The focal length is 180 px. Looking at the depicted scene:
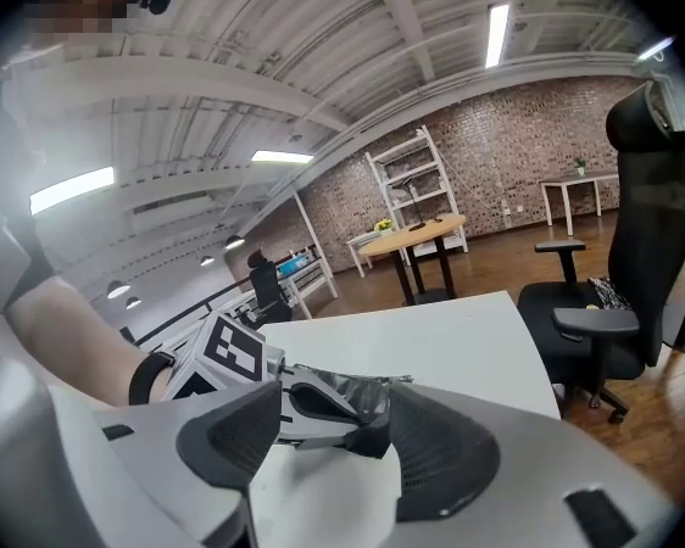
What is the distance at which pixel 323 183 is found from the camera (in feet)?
12.950

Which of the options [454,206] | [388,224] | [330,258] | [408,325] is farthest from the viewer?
[330,258]

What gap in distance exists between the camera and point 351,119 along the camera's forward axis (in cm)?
291.7

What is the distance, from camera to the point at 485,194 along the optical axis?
2.575m

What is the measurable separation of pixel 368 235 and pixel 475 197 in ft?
6.551

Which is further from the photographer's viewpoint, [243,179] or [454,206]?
[243,179]

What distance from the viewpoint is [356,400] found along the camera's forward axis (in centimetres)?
23.0

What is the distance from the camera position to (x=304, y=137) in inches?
117.56

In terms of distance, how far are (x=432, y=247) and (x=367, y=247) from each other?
70.92 inches

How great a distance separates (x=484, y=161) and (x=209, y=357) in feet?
12.686

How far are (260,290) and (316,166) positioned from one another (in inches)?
124.67

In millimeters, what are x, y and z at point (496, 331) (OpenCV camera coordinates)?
(234, 82, 224)

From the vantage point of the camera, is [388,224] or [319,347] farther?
[388,224]

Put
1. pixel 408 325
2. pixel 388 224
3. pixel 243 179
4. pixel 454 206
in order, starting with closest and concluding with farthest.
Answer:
pixel 408 325 < pixel 388 224 < pixel 454 206 < pixel 243 179

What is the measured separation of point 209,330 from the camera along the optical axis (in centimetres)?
12.7

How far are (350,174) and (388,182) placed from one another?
3.765 ft

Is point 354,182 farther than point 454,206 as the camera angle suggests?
Yes

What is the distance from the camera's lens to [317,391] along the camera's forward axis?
190 mm

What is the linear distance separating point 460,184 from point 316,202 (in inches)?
118.82

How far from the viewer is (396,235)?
169.3 centimetres

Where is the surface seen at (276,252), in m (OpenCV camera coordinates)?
(-2.033, -0.674, 5.439)

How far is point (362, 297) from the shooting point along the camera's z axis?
2634 millimetres

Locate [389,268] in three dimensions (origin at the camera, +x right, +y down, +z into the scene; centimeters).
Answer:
(87.0, -10.6, 336.7)
